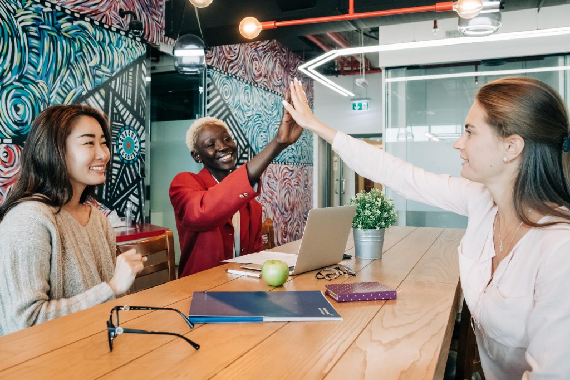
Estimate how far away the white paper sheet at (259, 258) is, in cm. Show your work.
Opposite edges: (222, 260), (295, 264)
Actual size ≈ 35.1 cm
Size in pixels = √((295 - 222)² + (264 - 260)²) = 73 px
Focal length ≈ 440 px
Distance = focal length · actual size / size in pixels = 440 · 35.1 / 73 = 211.6 cm
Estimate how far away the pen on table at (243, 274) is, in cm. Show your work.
Opposite edges: (226, 271), (261, 275)
Actual size ≈ 14.5 cm
Size in pixels = √((261 - 226)² + (275 - 271)²) = 35 px
Distance = focal length · actual size / size in pixels = 440 · 14.5 / 35 = 182.3 cm
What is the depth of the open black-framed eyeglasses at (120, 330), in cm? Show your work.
Opposite edges: (107, 328), (194, 326)
Actual size ≈ 20.1 cm
Size in pixels = √((194 - 107)² + (328 - 326)²) = 87 px
Distance = focal length · actual size / size in pixels = 440 · 20.1 / 87 = 101.7 cm
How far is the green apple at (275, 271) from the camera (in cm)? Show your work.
Opposite edges: (261, 273), (289, 273)
Actual size ≈ 10.2 cm
Size in pixels = 289 - 261 = 28 px
Distance = focal length · actual size / size in pixels = 440 · 10.2 / 28 = 160.3 cm
